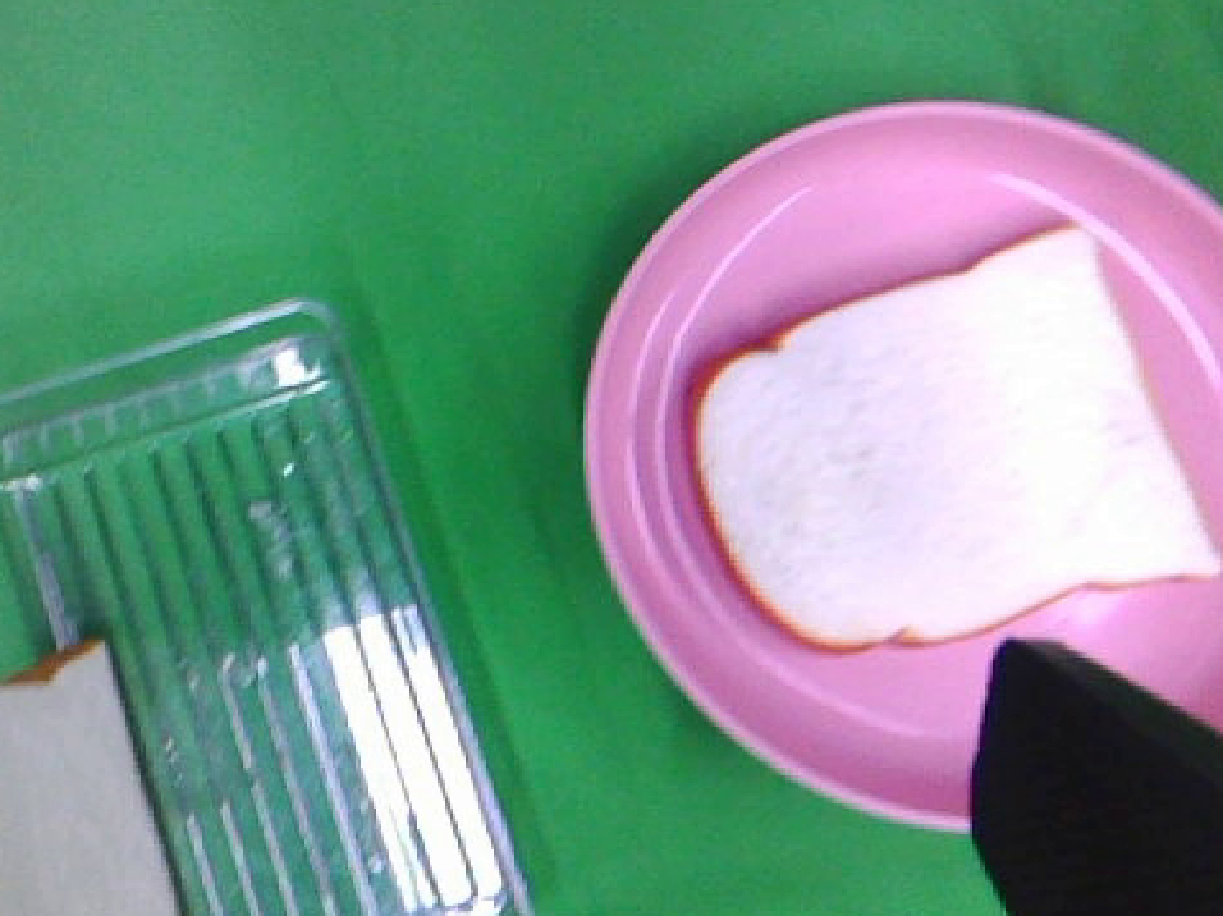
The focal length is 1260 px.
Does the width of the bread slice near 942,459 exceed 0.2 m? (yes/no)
No
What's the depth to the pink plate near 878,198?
Approximately 39.3 cm
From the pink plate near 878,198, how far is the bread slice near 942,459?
Approximately 8.5 cm
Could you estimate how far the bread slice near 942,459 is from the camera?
Approximately 36.6 cm
